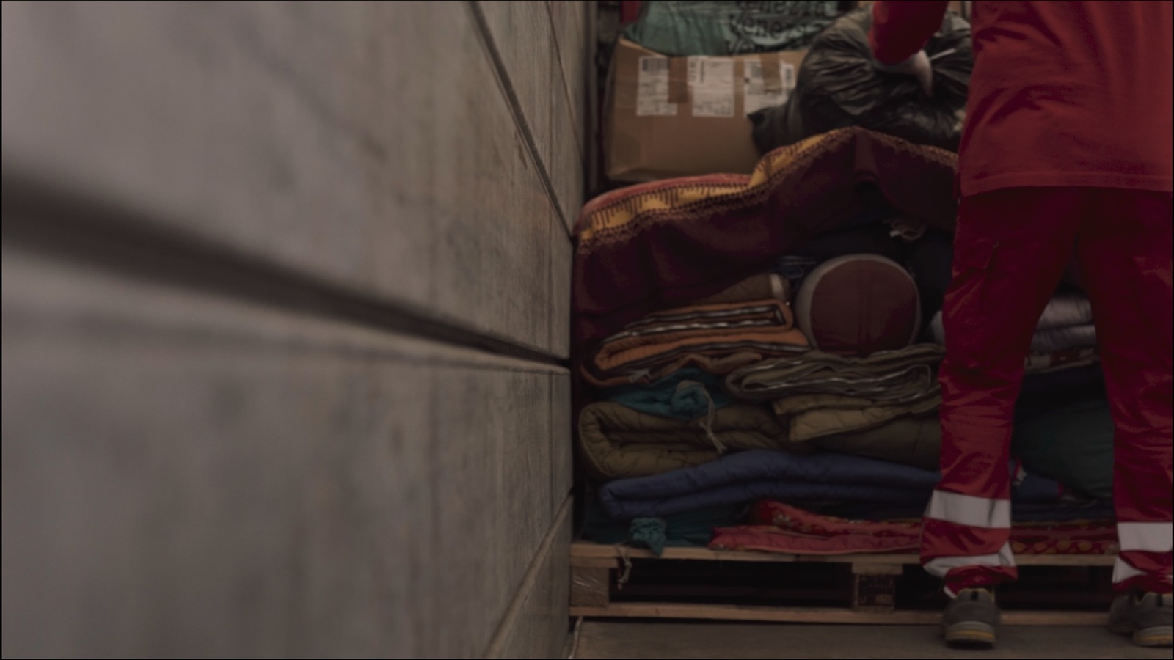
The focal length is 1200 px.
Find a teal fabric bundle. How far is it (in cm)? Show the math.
Pixel: (659, 527)
Endpoints: (582, 531), (741, 521)
Span in pixels = sqrt((741 - 582)^2 + (531 - 521)^2) = 159 px
True span: about 32.8 cm
Depth = focal length * true span / span in pixels = 1200 * 32.8 / 159 = 247.5 cm
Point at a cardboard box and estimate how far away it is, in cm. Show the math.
Pixel: (688, 111)
Endpoints: (604, 135), (796, 76)
Span in pixels = sqrt((796 - 604)^2 + (135 - 76)^2) = 201 px
True span: about 47.8 cm
Depth = focal length * true span / span in pixels = 1200 * 47.8 / 201 = 285.4 cm
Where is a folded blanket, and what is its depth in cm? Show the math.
Pixel: (786, 482)
Endpoints: (599, 493), (1060, 486)
Span in pixels = sqrt((1060 - 599)^2 + (493 - 486)^2) = 461 px
True span: about 94.3 cm
Depth = focal length * true span / span in pixels = 1200 * 94.3 / 461 = 245.5 cm
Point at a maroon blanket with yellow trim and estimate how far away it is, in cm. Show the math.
Pixel: (741, 224)
Endpoints: (572, 279), (949, 152)
Span in pixels = sqrt((949 - 572)^2 + (279 - 152)^2) = 398 px
True span: about 81.9 cm
Depth = focal length * true span / span in pixels = 1200 * 81.9 / 398 = 246.9 cm
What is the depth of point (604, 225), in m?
2.481
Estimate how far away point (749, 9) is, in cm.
303.7
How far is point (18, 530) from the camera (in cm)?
85.3
